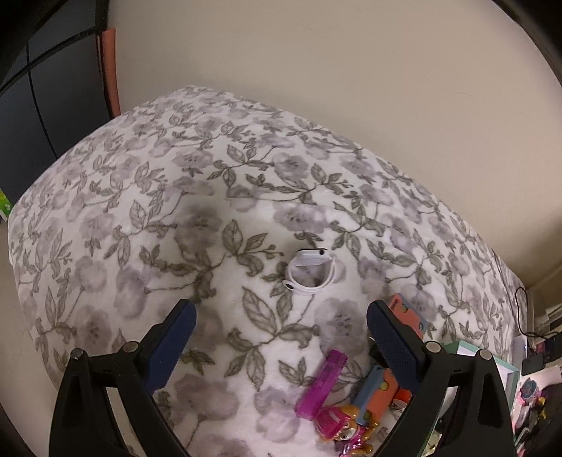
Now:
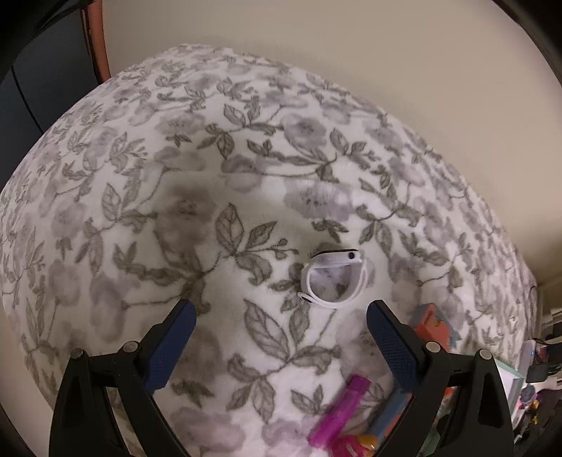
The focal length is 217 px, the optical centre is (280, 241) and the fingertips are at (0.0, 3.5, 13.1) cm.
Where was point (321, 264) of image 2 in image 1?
[300, 261]
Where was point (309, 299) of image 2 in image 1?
[291, 285]
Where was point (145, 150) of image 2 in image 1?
[165, 177]
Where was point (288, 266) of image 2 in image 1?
[276, 264]
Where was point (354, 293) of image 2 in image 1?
[325, 282]
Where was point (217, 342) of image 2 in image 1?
[220, 318]
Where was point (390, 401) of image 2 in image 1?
[368, 378]
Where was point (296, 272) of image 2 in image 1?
[282, 268]
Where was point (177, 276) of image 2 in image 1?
[192, 269]
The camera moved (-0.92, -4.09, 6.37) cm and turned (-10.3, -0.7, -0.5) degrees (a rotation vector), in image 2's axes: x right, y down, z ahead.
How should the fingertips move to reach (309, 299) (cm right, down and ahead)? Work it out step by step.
Same point in image 1: (291, 285)
Lens distortion: small
With the camera's turn undone = (291, 285) rotated by (10.3, 0.7, 0.5) degrees = (293, 246)
Parallax in y = 246 - 299 = -53 px
Pixels from centre = 246 - 241 = 5 px
Depth = (focal length · move down - pixels from centre · move ahead) / parallax = (217 · (-4.09) - 5 · 6.37) / (-53) = (-887.53 - 31.85) / (-53) = -919.38 / (-53) = 17.3 cm
Right of the camera ≈ 2.4 cm
Down from the camera ≈ 4.8 cm
From the fingertips = (right, down, depth) - fingertips = (2.4, 4.8, 17.3) - (0.0, 3.5, 13.1) = (2.4, 1.3, 4.2) cm
Between the fingers? no
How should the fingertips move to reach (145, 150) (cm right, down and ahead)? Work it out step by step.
Same point in image 1: (165, 177)
Lens distortion: too large to triangulate
Depth ≈ 21.3 cm
Right of the camera ≈ -16.7 cm
Down from the camera ≈ -11.3 cm
From the fingertips = (right, down, depth) - fingertips = (-16.7, -11.3, 21.3) - (0.0, 3.5, 13.1) = (-16.7, -14.8, 8.2) cm
Between the fingers? no
